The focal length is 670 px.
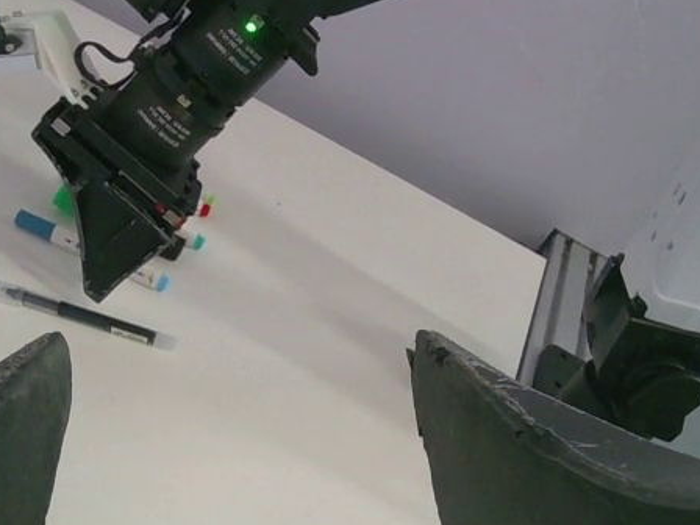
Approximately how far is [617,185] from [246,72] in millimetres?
513

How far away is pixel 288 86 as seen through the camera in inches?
31.29

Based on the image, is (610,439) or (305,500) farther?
(305,500)

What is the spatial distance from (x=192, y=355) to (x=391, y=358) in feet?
0.515

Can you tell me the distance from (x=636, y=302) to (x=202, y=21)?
29.6cm

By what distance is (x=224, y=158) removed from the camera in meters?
0.639

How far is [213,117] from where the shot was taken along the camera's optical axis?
14.30 inches

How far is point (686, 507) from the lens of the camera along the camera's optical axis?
0.203ft

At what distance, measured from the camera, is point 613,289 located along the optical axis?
452mm

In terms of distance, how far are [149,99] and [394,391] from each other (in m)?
0.271

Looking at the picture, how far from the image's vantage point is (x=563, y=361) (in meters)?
0.583

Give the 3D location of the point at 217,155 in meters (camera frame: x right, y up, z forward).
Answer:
(-0.129, 0.103, 0.638)

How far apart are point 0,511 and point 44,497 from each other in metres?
0.025

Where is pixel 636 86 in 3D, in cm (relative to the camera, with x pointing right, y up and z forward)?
(27.1, 16.9, 69.3)

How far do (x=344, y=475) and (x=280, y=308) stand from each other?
5.60 inches

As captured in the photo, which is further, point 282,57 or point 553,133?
point 553,133

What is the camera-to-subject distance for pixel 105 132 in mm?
353

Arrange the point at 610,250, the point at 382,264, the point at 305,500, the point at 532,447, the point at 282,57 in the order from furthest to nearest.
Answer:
the point at 610,250 > the point at 382,264 > the point at 305,500 > the point at 282,57 > the point at 532,447

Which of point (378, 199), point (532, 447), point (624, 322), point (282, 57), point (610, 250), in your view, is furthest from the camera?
point (610, 250)

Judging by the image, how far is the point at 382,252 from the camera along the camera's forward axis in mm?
624

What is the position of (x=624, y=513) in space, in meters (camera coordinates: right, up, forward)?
(0.027, -0.025, 0.070)

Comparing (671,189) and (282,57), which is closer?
(282,57)

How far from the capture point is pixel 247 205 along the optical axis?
595 mm
